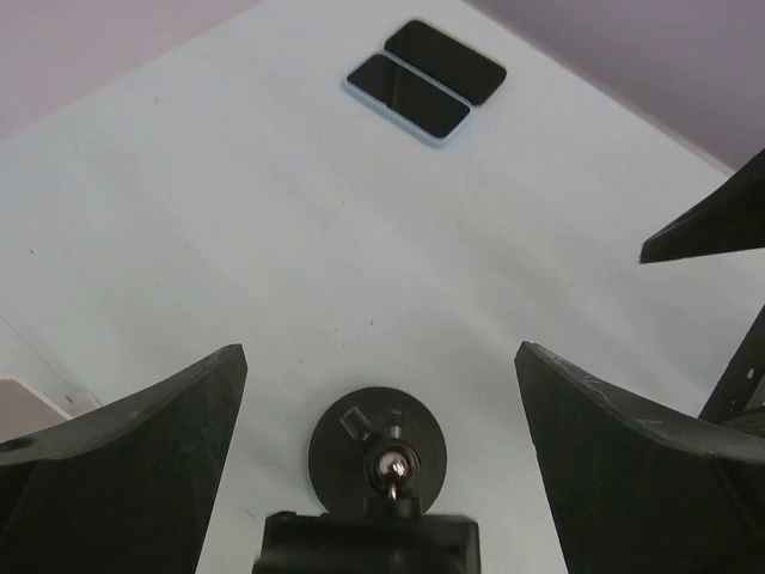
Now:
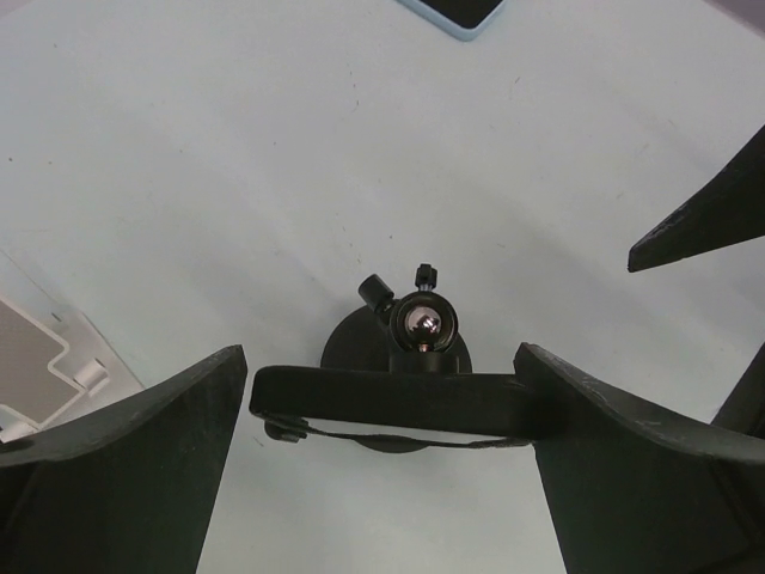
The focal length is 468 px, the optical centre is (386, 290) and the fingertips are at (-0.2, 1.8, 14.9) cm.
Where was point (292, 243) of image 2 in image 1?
[283, 330]
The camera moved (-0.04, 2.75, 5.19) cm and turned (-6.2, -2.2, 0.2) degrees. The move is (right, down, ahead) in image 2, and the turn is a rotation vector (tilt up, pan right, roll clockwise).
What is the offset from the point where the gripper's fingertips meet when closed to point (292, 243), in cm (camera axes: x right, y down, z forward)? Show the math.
Same point in image 1: (283, 330)
Lens distortion: small
With the camera's turn undone = (283, 330) rotated by (6.2, 2.2, -0.2) degrees = (302, 279)
Shift in y = 279 - 243 = 36 px
Pixels from centre = 279 - 290 = -11 px
Depth = (focal length · move down - pixels from centre · move ahead) / shift = (468 · 2.75 - (-11) · 5.19) / 36 = (1287 - (-57.09)) / 36 = 1344.09 / 36 = 37.3 cm
Right of the camera = (x - centre x) · depth / focal length = (292 - 386) · 37.3 / 468 = -7.5 cm
Down from the camera = (y - centre y) · depth / focal length = (243 - 290) · 37.3 / 468 = -3.7 cm
Offset = (right, down, depth) - fingertips = (-7.5, -3.7, 37.3) - (-0.2, 1.8, 14.9) = (-7.3, -5.5, 22.4) cm
Is that point where the fingertips would close? no
